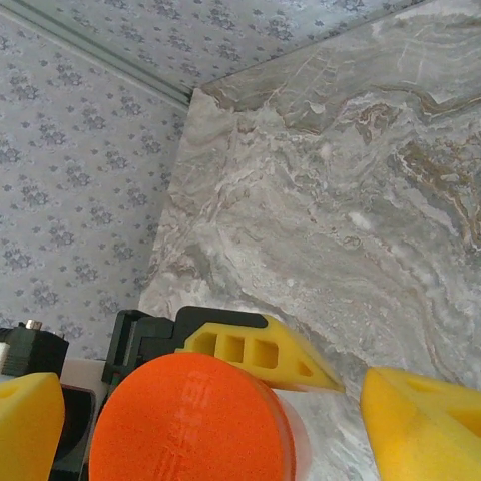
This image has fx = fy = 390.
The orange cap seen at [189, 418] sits 1 centimeter from the gripper's fingertips.
